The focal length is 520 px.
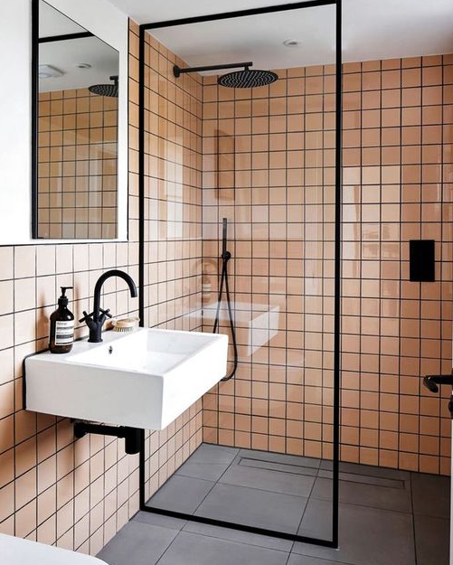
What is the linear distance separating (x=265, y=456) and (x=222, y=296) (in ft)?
2.66

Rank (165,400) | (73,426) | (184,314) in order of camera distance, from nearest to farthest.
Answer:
1. (165,400)
2. (73,426)
3. (184,314)

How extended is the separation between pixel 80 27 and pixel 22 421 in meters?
1.58

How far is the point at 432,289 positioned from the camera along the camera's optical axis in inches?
119

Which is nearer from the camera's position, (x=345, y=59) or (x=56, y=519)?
(x=56, y=519)

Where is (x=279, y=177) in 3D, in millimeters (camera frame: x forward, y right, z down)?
(2412, 250, -492)

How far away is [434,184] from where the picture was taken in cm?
297

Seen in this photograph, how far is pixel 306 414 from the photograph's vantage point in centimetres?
247

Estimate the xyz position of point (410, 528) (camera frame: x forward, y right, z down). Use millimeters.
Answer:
(2513, 883, 1182)

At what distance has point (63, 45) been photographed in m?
2.01

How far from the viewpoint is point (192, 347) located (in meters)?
2.35

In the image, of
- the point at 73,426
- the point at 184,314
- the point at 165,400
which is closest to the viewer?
the point at 165,400

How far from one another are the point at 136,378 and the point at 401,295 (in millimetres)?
1869

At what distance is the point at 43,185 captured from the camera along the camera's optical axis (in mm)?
1941

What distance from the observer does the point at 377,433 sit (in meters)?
3.14

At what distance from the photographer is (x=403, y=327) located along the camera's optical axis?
3.06m

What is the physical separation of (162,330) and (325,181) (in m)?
1.02

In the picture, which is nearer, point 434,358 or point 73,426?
point 73,426

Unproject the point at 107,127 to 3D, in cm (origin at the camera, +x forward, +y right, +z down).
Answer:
(231, -54, -70)

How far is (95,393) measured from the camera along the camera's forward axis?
1.80 m

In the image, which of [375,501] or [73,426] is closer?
[73,426]

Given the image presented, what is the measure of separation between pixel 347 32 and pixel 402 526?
8.10 ft

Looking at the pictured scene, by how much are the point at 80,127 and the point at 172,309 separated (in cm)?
98
